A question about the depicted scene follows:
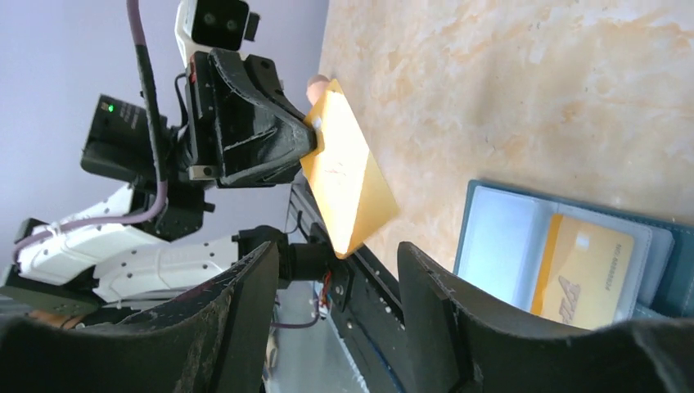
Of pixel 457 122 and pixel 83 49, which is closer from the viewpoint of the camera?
pixel 457 122

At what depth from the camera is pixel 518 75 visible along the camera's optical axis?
266mm

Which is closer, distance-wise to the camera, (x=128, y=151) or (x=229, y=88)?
(x=229, y=88)

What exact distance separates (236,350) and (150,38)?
0.76 m

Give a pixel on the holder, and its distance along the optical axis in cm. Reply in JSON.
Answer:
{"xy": [499, 237], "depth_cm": 26.0}

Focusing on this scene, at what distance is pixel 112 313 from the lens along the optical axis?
497 millimetres

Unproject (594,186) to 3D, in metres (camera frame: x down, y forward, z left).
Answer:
(-0.008, 0.210, -0.148)

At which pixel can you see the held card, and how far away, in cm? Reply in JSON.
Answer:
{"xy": [348, 176], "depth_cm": 19.1}

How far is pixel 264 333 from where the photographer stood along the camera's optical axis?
12.0cm

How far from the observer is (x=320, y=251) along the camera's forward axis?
0.57 meters

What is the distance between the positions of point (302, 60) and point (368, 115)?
1.161ft

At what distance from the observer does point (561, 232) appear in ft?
0.70

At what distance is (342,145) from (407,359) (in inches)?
11.01

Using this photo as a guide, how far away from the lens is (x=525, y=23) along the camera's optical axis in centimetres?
26.3

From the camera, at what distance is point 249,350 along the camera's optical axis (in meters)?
0.10

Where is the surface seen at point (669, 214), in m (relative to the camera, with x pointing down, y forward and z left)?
(0.008, 0.175, -0.162)

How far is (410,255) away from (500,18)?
25.3 centimetres

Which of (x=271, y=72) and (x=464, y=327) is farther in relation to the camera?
(x=271, y=72)

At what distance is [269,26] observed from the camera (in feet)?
2.39
